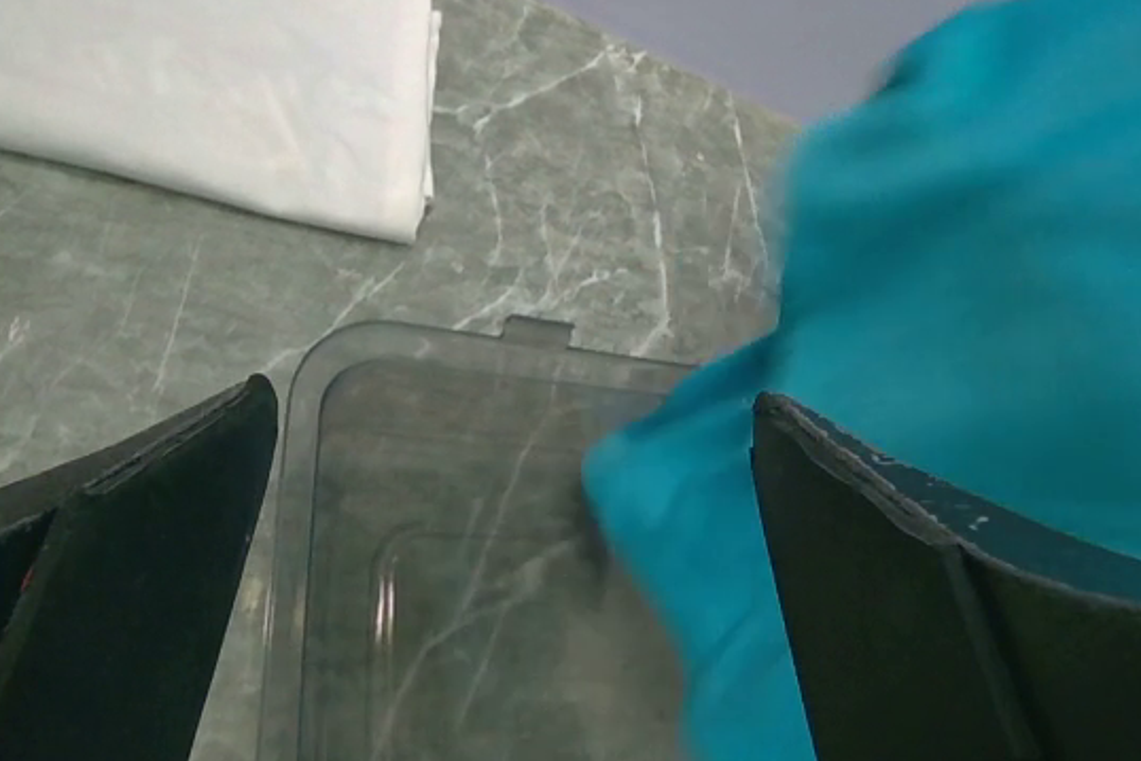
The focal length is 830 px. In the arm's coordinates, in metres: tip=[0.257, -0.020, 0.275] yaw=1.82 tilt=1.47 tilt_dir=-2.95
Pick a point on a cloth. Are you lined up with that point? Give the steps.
Cloth: at (73, 15)
Going straight down, the gripper lands at: (244, 652)
Gap right in the picture ~ -0.153 m
Gap up in the picture ~ 0.296 m
Picture right, in the arm's axes = (cos(yaw), sin(yaw)) = (cos(1.82), sin(1.82)) = (-0.247, 0.969)
Picture up, in the arm's axes = (-sin(yaw), cos(yaw)) = (-0.969, -0.247)
Move = gap right * picture right + gap up * picture up = -0.153 * (-0.247, 0.969) + 0.296 * (-0.969, -0.247) = (-0.249, -0.221) m
New position = tip + move = (0.257, -0.020) + (-0.249, -0.221) = (0.008, -0.241) m
Length of the move = sqrt((-0.249)**2 + (-0.221)**2) = 0.333 m
Lined up (within 0.02 m)? 0.333 >= 0.02, so no
